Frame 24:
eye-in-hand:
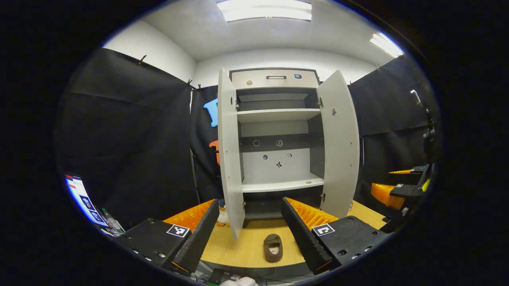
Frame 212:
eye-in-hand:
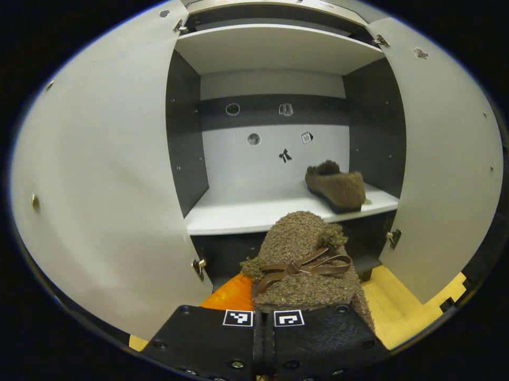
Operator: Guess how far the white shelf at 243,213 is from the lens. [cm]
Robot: Approximately 32.9 cm.
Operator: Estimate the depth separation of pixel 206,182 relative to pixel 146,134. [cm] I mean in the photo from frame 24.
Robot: by 57.8 cm
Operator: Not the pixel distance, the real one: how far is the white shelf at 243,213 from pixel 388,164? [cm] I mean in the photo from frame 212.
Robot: They're about 36.8 cm apart.
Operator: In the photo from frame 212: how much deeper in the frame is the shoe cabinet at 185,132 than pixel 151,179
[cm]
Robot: I'd say 15.1 cm.
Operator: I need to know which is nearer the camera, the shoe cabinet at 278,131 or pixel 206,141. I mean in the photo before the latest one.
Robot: The shoe cabinet at 278,131 is closer to the camera.
